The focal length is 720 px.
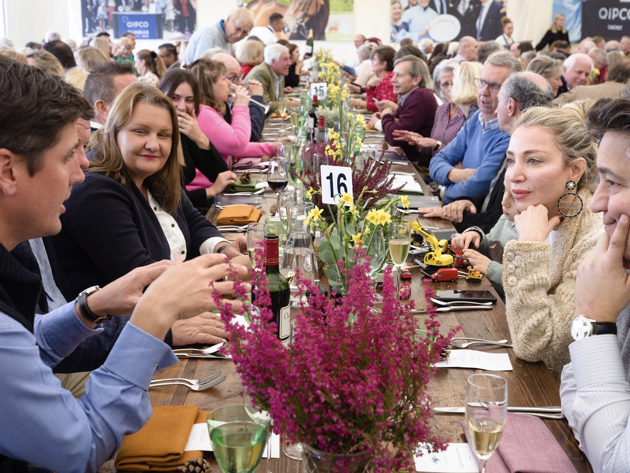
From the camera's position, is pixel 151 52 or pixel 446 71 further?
pixel 151 52

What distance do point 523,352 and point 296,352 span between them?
3.12 ft

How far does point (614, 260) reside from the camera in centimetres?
155

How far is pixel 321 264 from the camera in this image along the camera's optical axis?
2.55 metres

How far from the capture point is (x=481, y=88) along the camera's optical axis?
14.9 ft

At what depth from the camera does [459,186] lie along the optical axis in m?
4.43

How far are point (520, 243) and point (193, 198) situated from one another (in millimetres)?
2621

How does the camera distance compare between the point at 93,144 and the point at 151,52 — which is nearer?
the point at 93,144

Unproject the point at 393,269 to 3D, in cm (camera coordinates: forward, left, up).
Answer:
(134, -15, -6)

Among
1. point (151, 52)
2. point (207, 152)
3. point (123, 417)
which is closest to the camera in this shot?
point (123, 417)

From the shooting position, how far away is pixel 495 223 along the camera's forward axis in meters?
3.60

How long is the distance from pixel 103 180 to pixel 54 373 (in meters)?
0.66

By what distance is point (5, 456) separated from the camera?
1.32m

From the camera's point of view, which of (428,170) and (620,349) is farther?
(428,170)

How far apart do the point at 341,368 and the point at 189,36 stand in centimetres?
1793

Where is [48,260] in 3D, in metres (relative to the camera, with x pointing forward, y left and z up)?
(2.38, 0.88, -0.08)

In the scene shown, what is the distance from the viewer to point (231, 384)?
167 cm

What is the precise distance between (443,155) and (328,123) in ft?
2.72

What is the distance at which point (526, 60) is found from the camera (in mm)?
9100

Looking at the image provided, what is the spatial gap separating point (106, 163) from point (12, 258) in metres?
1.24

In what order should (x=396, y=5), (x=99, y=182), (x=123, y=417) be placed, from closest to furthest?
(x=123, y=417) < (x=99, y=182) < (x=396, y=5)

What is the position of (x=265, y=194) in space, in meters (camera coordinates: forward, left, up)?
(3.86, 0.26, 0.22)

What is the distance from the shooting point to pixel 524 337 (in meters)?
1.81
